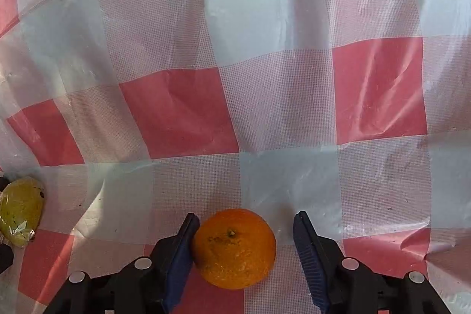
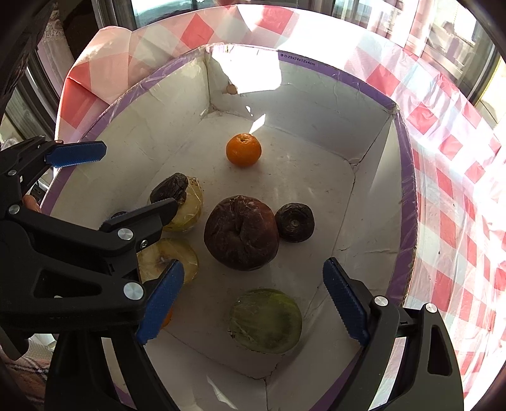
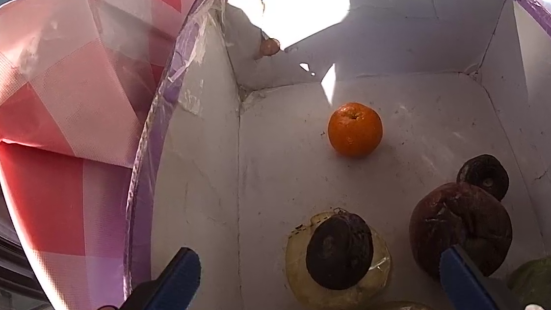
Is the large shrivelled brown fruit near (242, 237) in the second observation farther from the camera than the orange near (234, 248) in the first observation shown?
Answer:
Yep.
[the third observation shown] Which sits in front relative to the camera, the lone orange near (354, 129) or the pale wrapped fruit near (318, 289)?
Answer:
pale wrapped fruit
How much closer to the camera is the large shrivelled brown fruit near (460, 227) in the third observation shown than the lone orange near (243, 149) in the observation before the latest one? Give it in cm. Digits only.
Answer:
6.4
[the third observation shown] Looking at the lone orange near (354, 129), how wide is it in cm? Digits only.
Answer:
4.2
